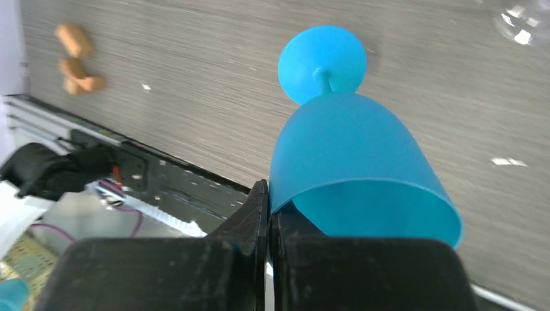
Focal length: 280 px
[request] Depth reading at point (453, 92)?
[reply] Somewhere near 29.3 cm.
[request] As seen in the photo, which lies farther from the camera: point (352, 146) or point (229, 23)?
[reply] That would be point (229, 23).
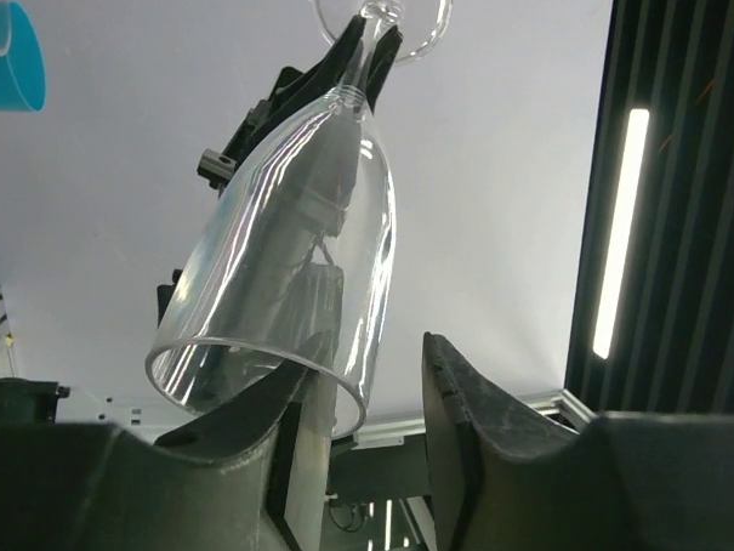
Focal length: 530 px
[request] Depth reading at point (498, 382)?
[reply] Somewhere near 97.8 cm.
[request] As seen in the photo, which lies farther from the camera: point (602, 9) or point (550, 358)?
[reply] That would be point (550, 358).
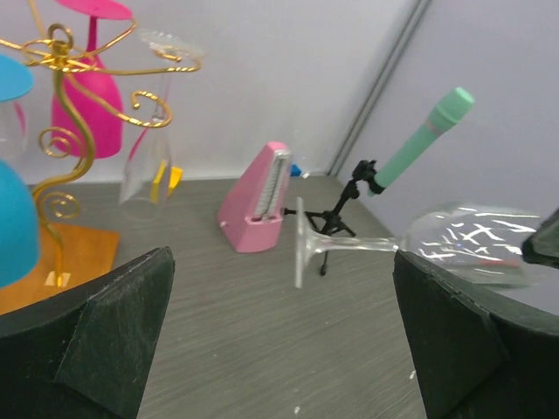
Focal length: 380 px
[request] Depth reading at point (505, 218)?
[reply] Somewhere near 27.0 cm.
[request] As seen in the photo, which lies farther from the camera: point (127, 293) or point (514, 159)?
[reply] That would be point (514, 159).
